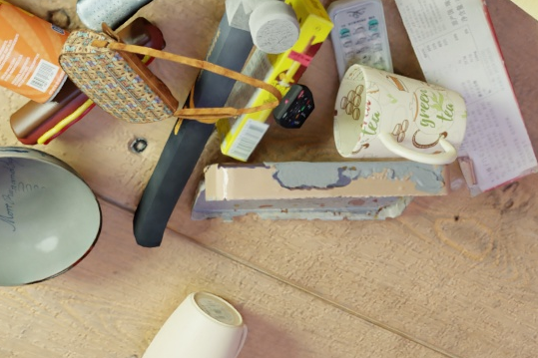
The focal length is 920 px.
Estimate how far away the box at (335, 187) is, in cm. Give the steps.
Edge pixels: (197, 191), (448, 190)
True size ≈ 23.1 cm
Size in pixels = √((448 - 197)² + (191 - 190)²) = 251 px
Distance from the camera = focal length × true size / size in pixels = 920 × 23.1 / 251 = 84.7 cm
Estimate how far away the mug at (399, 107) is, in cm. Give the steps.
Edge pixels: (334, 116), (466, 115)
True size ≈ 11.3 cm
Size in pixels = √((466 - 334)² + (116 - 115)²) = 132 px
Distance from the camera = focal length × true size / size in pixels = 920 × 11.3 / 132 = 78.8 cm
